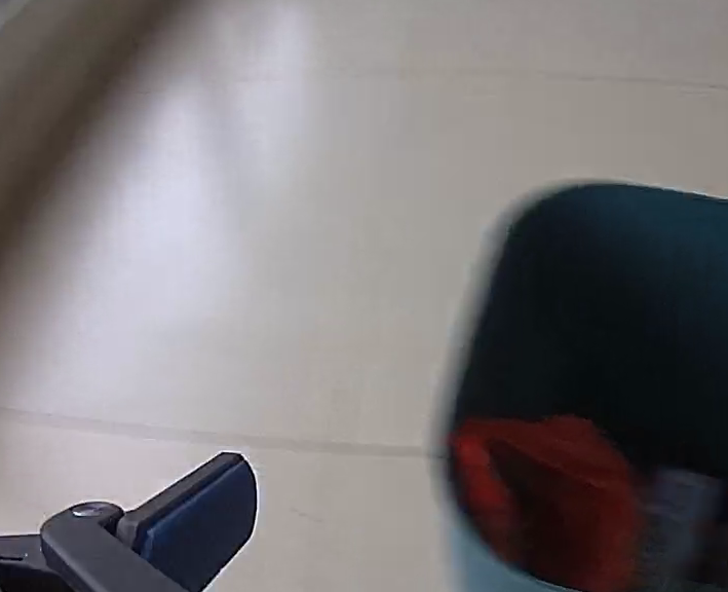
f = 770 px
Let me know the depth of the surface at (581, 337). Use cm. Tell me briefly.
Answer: The depth is 44.9 cm.
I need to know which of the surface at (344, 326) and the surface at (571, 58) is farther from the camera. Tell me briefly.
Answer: The surface at (571, 58) is more distant.
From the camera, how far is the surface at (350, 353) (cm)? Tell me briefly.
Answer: Estimated at 68.3 cm.
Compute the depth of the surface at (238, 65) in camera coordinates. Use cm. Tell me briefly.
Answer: Looks like 105.9 cm.
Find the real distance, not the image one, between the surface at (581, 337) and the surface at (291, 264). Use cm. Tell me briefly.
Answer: Estimated: 38.1 cm.
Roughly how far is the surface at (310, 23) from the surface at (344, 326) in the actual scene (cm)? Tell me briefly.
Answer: The distance is about 62.2 cm.
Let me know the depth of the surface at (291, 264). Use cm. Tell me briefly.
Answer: It's roughly 76.6 cm from the lens.
